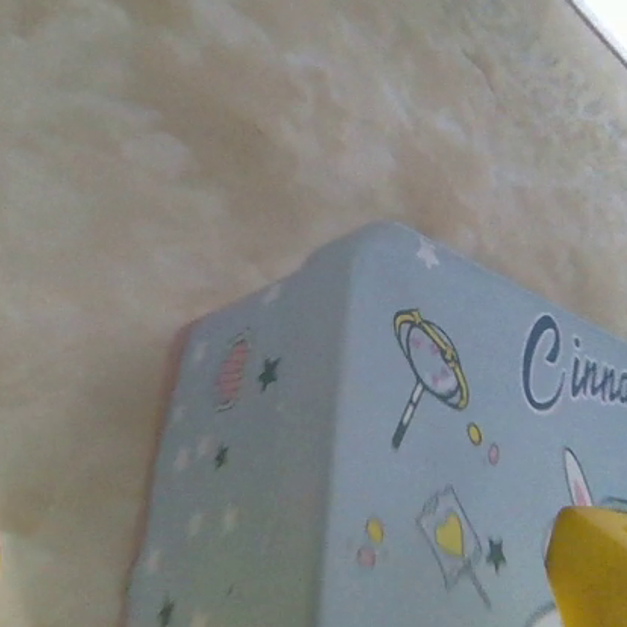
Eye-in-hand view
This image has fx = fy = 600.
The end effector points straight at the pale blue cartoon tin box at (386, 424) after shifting 19 millimetres right and 12 millimetres up.
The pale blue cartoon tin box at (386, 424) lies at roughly 99 millimetres from the camera.
